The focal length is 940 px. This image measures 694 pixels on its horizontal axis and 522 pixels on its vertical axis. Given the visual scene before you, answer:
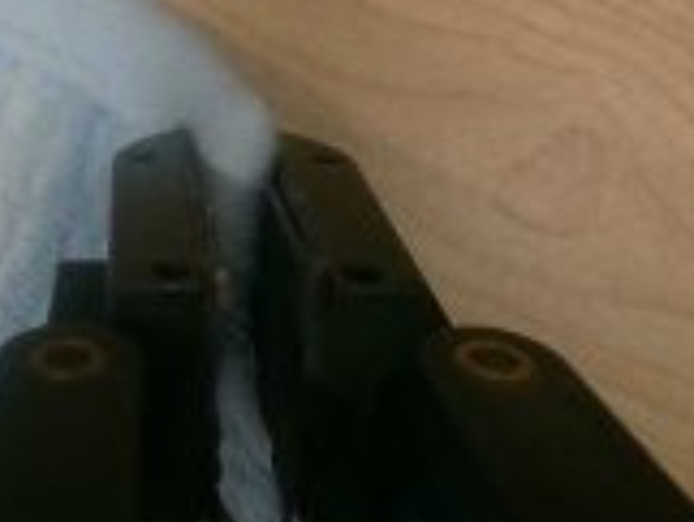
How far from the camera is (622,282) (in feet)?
0.408

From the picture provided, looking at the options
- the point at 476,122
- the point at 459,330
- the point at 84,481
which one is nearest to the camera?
the point at 84,481

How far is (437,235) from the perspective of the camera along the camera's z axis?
0.120m

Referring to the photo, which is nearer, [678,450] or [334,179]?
[334,179]

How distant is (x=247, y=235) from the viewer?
94 millimetres

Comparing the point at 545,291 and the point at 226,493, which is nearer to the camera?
the point at 226,493

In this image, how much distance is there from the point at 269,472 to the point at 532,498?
0.123 ft

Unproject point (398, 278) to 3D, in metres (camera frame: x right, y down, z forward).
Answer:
(0.004, 0.001, 0.079)

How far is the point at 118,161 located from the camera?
3.54 inches

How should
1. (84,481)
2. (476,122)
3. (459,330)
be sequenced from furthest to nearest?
1. (476,122)
2. (459,330)
3. (84,481)

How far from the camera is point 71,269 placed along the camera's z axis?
0.282ft

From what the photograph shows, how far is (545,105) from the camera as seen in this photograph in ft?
0.403

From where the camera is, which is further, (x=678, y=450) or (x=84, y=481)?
(x=678, y=450)

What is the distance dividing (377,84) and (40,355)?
63 millimetres

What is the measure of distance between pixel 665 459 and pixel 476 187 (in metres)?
0.039

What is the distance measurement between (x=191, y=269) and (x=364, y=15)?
2.10 inches

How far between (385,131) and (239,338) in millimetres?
37

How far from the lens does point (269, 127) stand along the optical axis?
103 millimetres

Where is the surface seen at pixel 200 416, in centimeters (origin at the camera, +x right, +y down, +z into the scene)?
(-1.2, 1.3, 7.7)

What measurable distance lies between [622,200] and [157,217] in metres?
0.065

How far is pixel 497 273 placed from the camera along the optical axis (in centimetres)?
12.1

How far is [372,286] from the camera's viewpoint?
0.078 meters

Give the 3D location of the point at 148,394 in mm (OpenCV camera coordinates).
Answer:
(-16, 11, 76)
